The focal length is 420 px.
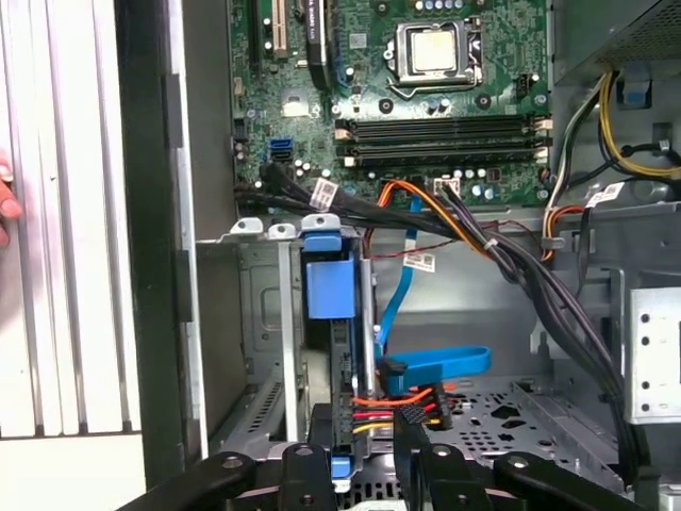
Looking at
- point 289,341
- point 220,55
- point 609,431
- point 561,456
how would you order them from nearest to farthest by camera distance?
point 289,341, point 561,456, point 609,431, point 220,55

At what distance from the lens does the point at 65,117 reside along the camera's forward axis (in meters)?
0.36

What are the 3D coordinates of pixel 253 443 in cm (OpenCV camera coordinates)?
(-4.7, 10.1, 23.3)

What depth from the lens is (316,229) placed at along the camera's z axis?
19.2 centimetres

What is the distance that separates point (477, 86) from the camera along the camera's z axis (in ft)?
1.06

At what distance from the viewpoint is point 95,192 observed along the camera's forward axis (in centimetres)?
35.9

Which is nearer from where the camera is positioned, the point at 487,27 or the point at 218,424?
the point at 218,424

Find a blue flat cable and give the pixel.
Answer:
(433, 368)

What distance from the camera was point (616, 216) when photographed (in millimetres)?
239

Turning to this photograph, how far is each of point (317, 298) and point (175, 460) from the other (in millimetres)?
95

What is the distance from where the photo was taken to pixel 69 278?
14.34 inches

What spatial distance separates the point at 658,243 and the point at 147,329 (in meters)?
0.25

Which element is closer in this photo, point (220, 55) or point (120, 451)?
point (220, 55)

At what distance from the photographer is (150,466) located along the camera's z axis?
0.18m

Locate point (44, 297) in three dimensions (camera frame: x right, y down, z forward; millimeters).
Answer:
(-259, 31, 366)

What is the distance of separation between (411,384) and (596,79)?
0.971ft

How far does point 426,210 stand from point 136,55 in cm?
19.6

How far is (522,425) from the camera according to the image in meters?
0.28
